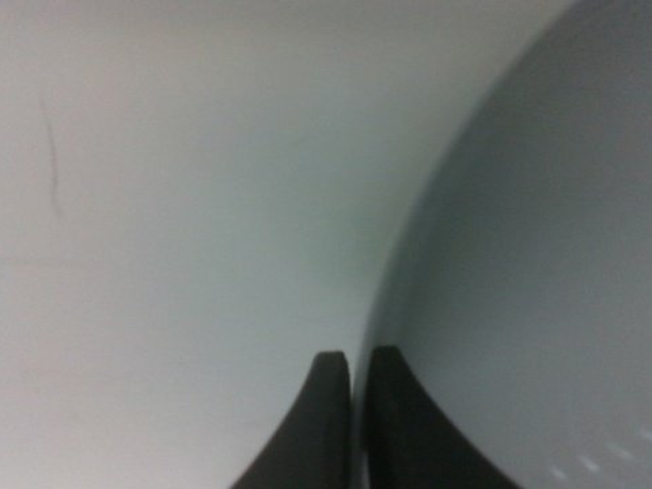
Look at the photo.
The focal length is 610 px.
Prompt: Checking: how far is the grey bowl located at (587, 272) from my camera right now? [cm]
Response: around 13.3 centimeters

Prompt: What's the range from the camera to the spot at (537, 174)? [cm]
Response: around 12.7 centimeters

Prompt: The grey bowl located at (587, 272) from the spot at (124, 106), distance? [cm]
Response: around 10.5 centimeters

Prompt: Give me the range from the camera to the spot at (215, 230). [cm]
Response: around 13.8 centimeters

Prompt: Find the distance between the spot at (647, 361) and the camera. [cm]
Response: around 14.2 centimeters

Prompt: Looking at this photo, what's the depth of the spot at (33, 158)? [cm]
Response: around 13.2 centimeters

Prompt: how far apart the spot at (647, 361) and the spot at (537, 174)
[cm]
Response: around 5.5 centimeters

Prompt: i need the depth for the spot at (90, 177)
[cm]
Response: around 13.4 centimeters

